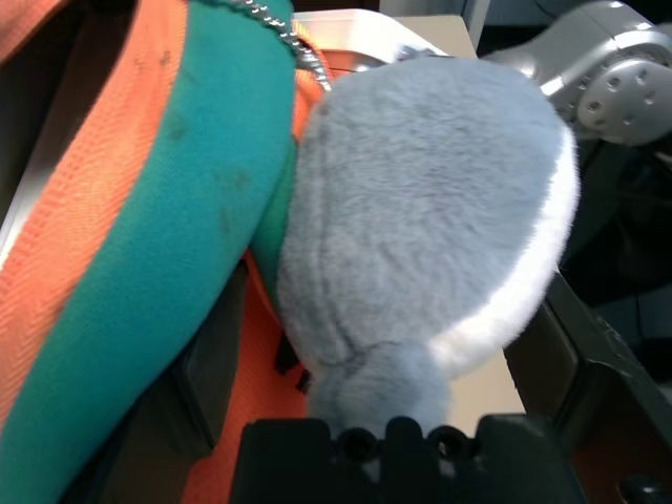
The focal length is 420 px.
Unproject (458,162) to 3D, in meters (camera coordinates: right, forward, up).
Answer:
(0.027, 0.095, 0.021)

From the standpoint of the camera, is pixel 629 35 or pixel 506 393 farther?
pixel 506 393

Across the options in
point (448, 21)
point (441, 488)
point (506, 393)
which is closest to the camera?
point (441, 488)

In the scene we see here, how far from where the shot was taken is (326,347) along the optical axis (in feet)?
0.290

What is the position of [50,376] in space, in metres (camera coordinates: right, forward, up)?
(-0.044, 0.064, -0.019)

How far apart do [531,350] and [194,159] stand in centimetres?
8.2

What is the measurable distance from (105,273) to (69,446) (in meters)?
0.027

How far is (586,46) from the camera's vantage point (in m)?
0.203

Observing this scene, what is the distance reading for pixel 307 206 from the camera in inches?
3.97

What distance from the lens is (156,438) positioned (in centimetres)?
7.6

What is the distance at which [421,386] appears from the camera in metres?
0.076

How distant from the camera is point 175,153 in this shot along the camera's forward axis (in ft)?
0.253

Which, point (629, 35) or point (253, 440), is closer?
point (253, 440)

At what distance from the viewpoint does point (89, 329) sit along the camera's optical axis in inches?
2.62

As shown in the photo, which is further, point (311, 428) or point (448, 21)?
point (448, 21)

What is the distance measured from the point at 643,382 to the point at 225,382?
0.082 m

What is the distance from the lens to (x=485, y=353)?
8.3 cm

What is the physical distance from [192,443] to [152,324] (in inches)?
1.19

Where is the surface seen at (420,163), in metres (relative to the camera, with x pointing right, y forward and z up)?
(0.019, 0.096, 0.021)

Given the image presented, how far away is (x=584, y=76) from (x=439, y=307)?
7.18 inches

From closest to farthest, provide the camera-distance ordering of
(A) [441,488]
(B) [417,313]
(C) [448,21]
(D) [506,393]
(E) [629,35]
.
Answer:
(A) [441,488], (B) [417,313], (E) [629,35], (D) [506,393], (C) [448,21]

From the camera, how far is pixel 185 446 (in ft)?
0.277

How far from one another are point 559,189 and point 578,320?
0.091ft
